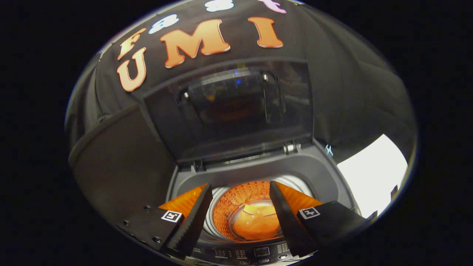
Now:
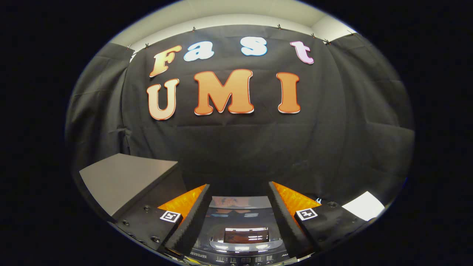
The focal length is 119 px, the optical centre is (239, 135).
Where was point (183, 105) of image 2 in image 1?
[153, 64]
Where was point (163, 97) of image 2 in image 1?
[133, 68]
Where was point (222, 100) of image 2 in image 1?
[193, 47]
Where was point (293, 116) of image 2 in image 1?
[277, 50]
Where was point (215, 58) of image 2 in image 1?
[180, 22]
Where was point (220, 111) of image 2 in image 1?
[192, 56]
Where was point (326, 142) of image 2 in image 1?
[321, 79]
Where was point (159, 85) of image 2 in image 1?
[127, 61]
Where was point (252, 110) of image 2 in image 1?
[228, 47]
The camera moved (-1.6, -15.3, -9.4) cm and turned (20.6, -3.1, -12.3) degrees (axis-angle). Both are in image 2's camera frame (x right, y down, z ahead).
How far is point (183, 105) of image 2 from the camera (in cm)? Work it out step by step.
Same point in image 1: (153, 64)
Lens distortion: too large to triangulate
Depth by eye ≈ 70.1 cm
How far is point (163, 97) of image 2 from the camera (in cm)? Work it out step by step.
Same point in image 1: (133, 68)
Lens distortion: too large to triangulate
Depth by eye ≈ 68.9 cm
